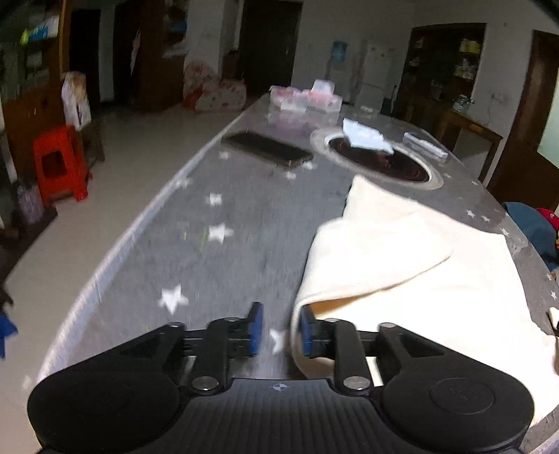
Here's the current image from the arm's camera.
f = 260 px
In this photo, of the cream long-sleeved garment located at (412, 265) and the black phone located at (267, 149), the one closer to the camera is the cream long-sleeved garment.
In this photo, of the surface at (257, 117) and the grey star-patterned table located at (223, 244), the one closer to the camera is the grey star-patterned table located at (223, 244).
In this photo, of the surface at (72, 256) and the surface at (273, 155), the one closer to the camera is the surface at (273, 155).
